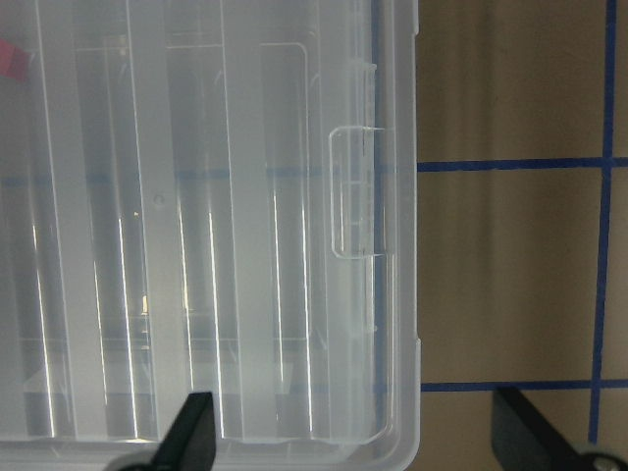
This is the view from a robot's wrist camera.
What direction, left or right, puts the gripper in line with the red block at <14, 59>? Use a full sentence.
The lateral correction needed for the red block at <14, 59> is to the left.
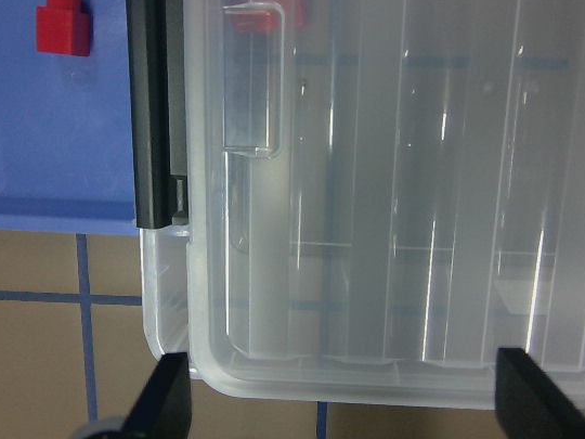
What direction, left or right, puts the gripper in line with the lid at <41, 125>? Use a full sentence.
The lateral correction needed for the lid at <41, 125> is to the left.
